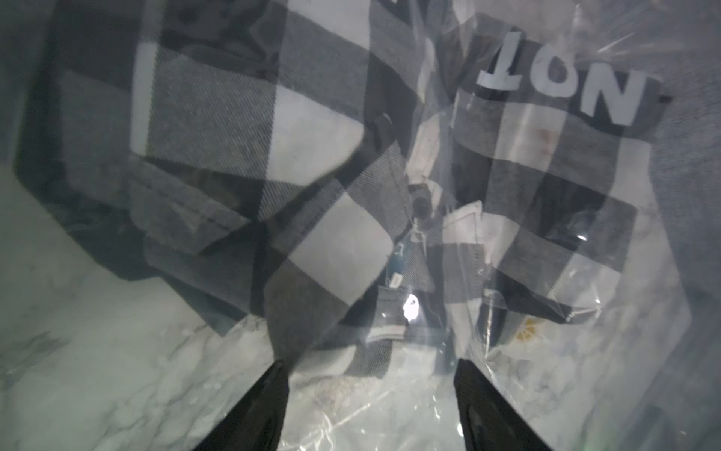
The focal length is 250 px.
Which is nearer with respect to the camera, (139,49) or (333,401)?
(139,49)

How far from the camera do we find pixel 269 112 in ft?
0.30

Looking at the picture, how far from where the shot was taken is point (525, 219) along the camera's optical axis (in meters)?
0.17

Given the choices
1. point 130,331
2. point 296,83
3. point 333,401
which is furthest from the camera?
point 333,401

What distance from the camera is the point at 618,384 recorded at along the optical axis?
301 millimetres

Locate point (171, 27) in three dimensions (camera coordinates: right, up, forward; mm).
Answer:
(-68, 65, 87)

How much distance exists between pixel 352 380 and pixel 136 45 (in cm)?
20.0

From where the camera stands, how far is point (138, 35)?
8.5cm

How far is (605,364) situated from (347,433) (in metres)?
0.31

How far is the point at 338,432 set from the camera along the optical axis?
0.591 ft

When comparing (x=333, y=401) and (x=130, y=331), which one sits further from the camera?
(x=333, y=401)

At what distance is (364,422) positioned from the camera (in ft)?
0.61

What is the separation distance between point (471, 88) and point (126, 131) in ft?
0.64

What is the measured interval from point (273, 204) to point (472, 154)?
0.470 ft

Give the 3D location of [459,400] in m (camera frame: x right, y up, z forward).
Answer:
(0.032, -0.056, 0.088)

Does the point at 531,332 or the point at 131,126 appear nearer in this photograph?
the point at 131,126

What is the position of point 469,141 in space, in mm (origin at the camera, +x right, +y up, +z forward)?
(72, 59, 180)

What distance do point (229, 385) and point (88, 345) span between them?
74 millimetres

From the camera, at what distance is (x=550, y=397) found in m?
0.26

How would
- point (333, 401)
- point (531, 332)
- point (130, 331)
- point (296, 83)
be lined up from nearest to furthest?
point (296, 83) → point (130, 331) → point (333, 401) → point (531, 332)

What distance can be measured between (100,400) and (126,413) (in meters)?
0.01

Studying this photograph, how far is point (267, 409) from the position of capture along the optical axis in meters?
0.08

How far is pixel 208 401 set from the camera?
0.15 m
